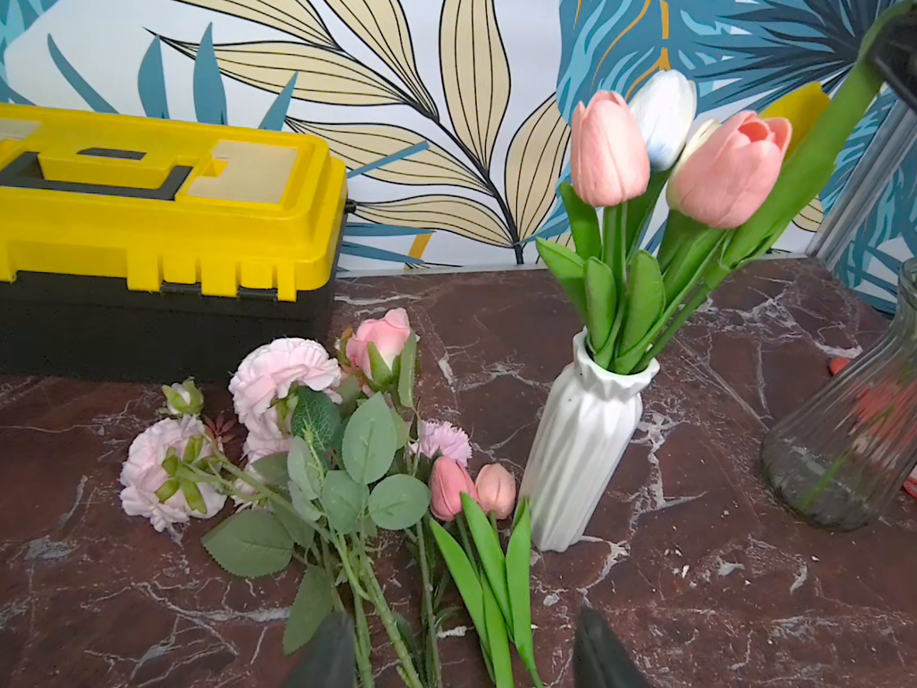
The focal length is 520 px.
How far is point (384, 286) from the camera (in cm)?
63.9
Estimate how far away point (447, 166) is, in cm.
63.2
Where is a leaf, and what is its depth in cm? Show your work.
Position in the image: (473, 53)
Edges: (439, 49), (503, 46)
Apparent size = sqrt((503 - 439)**2 + (49 - 46)**2) = 64 px
Real size ~ 7.1 cm
Depth = focal length * real size / apparent size = 520 * 7.1 / 64 = 57.7 cm
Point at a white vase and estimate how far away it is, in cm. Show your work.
Position in the image: (592, 411)
Edges: (537, 431), (618, 463)
Apparent size = sqrt((618 - 537)**2 + (463 - 431)**2) = 87 px
Real size ~ 5.6 cm
Depth = focal length * real size / apparent size = 520 * 5.6 / 87 = 33.5 cm
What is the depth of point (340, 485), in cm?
33.9
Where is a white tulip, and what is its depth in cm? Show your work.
Position in the image: (664, 105)
Edges: (654, 75), (681, 150)
Apparent size = sqrt((681 - 654)**2 + (150 - 75)**2) = 80 px
Real size ~ 3.6 cm
Depth = focal length * real size / apparent size = 520 * 3.6 / 80 = 23.4 cm
